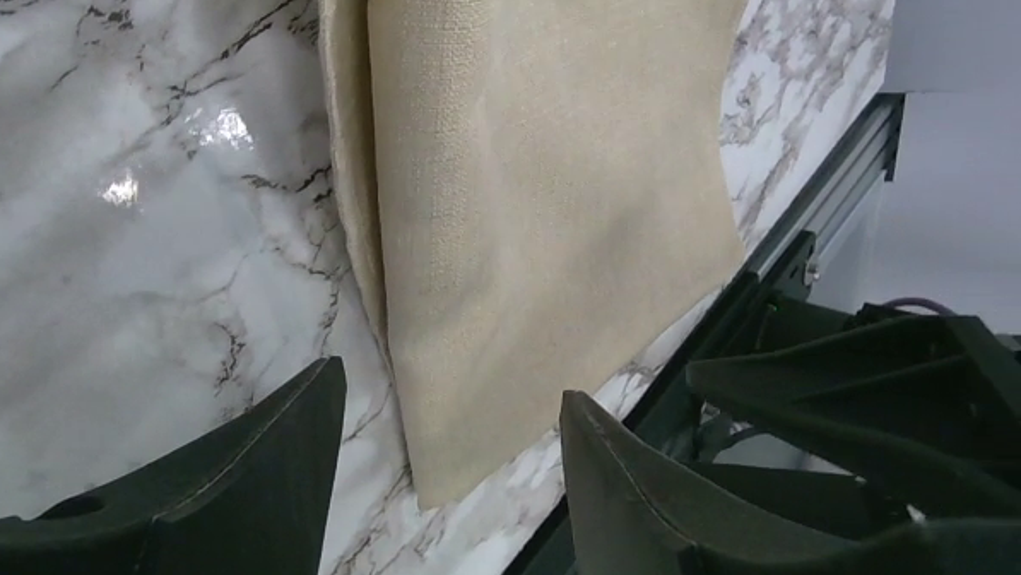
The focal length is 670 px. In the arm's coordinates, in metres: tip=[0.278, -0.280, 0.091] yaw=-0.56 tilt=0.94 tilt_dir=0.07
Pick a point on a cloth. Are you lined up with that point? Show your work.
Cloth: at (525, 55)
Where the gripper would land if it went straight down: (268, 321)
Gap right in the image: about 0.106 m
Gap up in the image: about 0.071 m
Image right, in the arm's axes = (cos(yaw), sin(yaw)) = (cos(-0.56), sin(-0.56)) = (0.847, -0.531)
Image up, in the arm's axes = (-sin(yaw), cos(yaw)) = (0.531, 0.847)
Move = gap right * image right + gap up * image up = 0.106 * (0.847, -0.531) + 0.071 * (0.531, 0.847) = (0.127, 0.004) m
New position = tip + move = (0.278, -0.280) + (0.127, 0.004) = (0.405, -0.276) m
Distance to move = sqrt(0.127^2 + 0.004^2) = 0.127 m
Lined up (within 0.02 m)? 0.127 >= 0.02, so no
